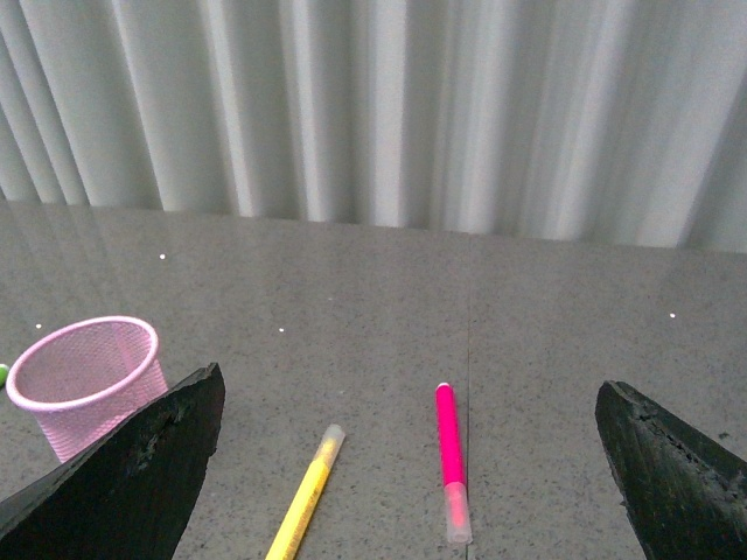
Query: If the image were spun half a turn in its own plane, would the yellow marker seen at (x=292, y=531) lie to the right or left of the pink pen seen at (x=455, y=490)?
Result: Right.
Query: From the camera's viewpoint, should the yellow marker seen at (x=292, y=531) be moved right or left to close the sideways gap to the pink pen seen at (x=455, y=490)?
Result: Right.
